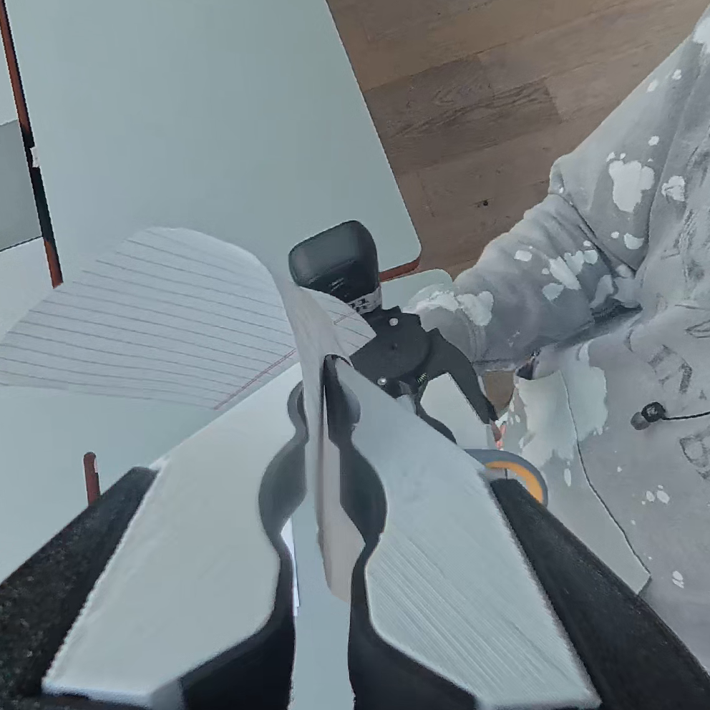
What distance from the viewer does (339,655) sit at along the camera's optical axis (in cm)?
71.8

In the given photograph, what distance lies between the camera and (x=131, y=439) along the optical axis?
2.750 ft

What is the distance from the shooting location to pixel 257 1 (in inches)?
44.35

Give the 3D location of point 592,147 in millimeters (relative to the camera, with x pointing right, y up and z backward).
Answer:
(184, 157, -489)

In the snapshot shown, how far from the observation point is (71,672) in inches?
2.35

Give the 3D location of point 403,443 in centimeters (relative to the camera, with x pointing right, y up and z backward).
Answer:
(0.8, -1.7, -10.4)

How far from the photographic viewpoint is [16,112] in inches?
43.07

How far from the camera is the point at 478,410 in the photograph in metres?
0.321

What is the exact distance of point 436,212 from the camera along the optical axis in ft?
5.878

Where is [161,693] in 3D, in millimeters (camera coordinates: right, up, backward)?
(-22, -38, -58)

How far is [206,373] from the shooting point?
189 millimetres

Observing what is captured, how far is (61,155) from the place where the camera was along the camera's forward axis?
1052mm
